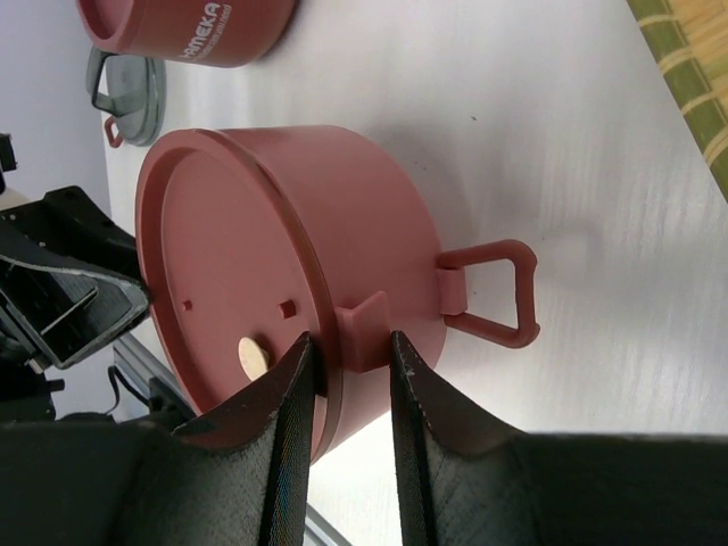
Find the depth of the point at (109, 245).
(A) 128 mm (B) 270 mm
(B)

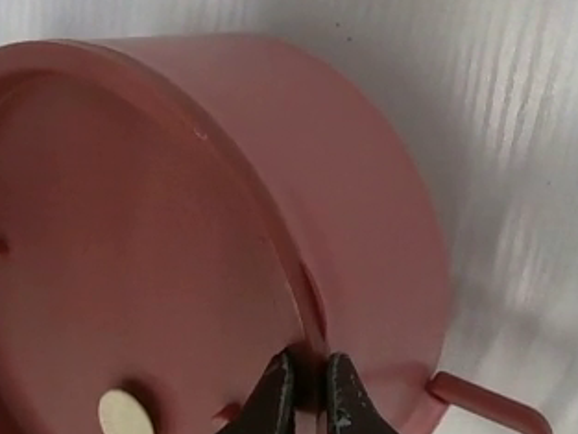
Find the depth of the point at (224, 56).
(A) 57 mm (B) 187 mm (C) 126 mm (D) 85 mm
(B)

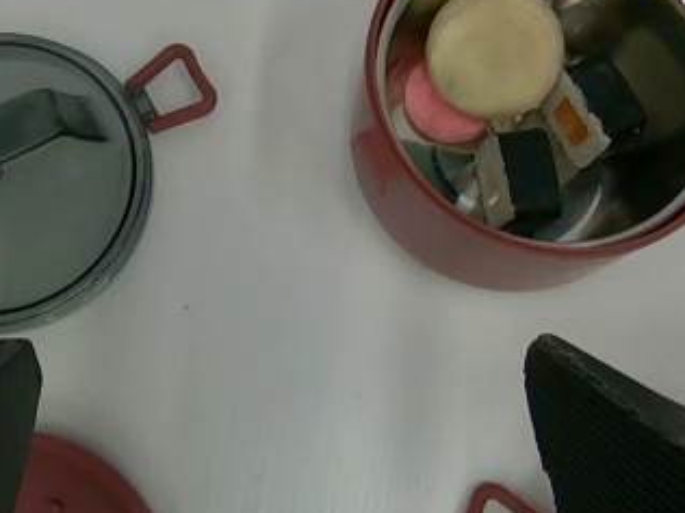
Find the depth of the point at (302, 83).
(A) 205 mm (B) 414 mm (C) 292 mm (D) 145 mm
(B)

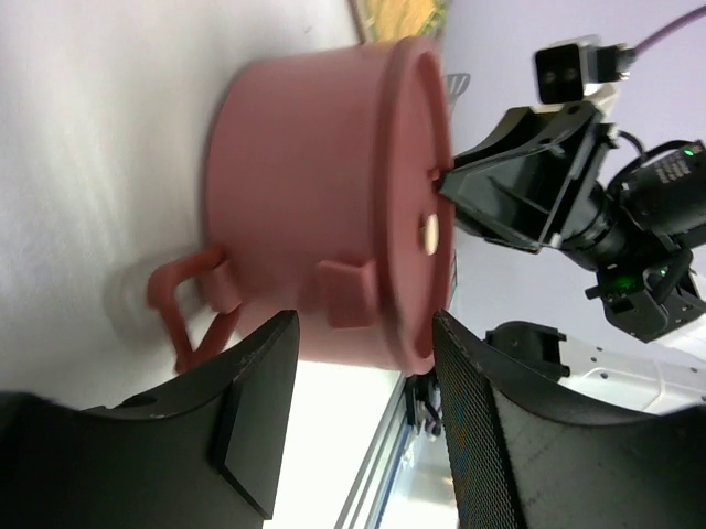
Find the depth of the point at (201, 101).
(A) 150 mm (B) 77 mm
(A)

